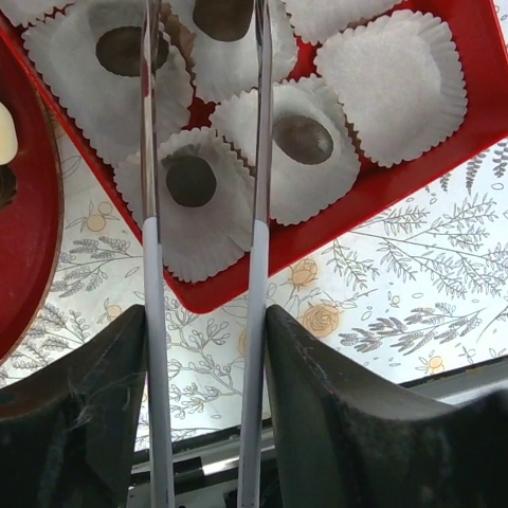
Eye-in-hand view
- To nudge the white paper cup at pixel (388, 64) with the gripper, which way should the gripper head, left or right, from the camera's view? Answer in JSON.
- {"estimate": "right"}
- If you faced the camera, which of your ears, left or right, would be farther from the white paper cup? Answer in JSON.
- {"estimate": "right"}
